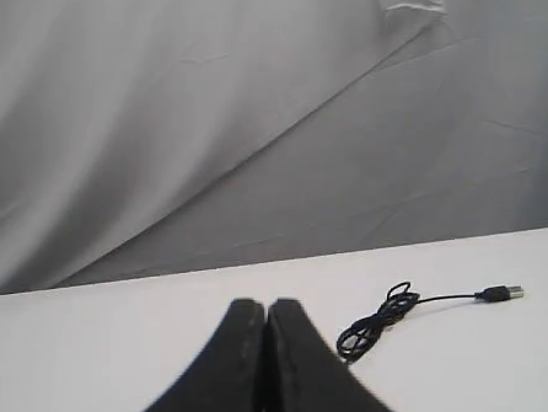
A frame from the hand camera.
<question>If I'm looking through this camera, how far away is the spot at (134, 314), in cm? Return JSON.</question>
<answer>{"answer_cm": 71.6}</answer>
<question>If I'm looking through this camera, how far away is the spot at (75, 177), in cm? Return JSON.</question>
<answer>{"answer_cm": 112.2}</answer>
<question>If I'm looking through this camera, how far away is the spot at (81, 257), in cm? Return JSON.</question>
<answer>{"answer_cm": 123.7}</answer>
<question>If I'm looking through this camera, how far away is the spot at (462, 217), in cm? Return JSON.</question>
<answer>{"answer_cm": 101.1}</answer>
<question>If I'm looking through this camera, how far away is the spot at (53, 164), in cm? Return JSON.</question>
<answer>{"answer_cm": 113.1}</answer>
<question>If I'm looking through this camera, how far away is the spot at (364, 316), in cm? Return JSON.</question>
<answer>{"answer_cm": 58.1}</answer>
